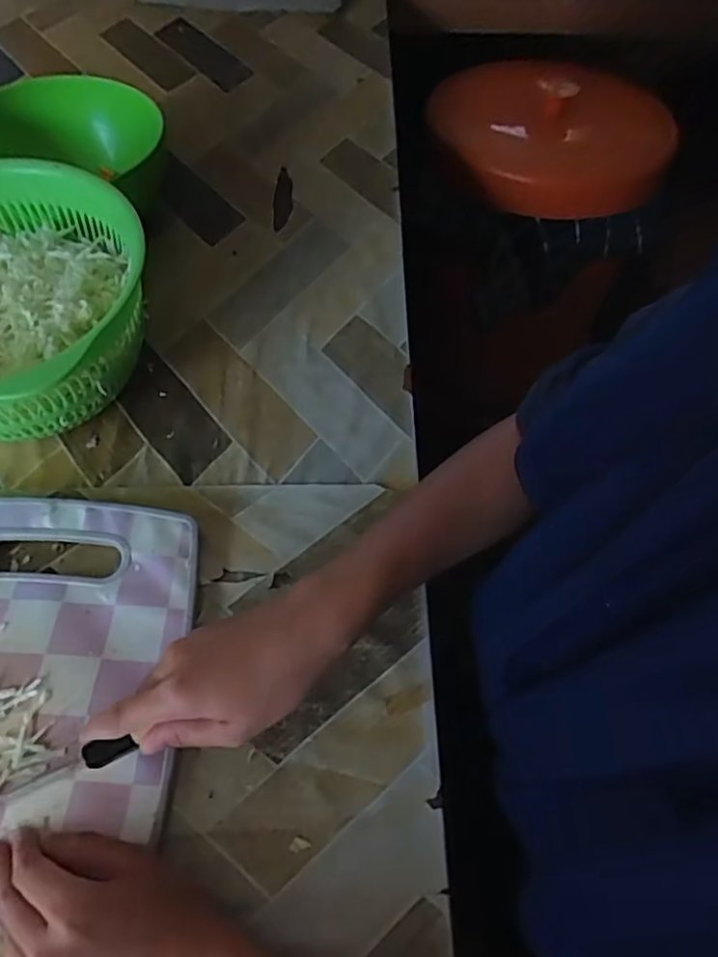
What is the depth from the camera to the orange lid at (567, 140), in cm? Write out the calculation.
Edge pixels: (426, 116), (679, 140)
Real size parallel to the image plane ≈ 36.1 cm
Size in pixels = √((679 - 426)² + (140 - 116)²) = 254 px
Focal length ≈ 630 px
Distance from the camera = focal length · real size / size in pixels = 630 · 36.1 / 254 = 89.5 cm
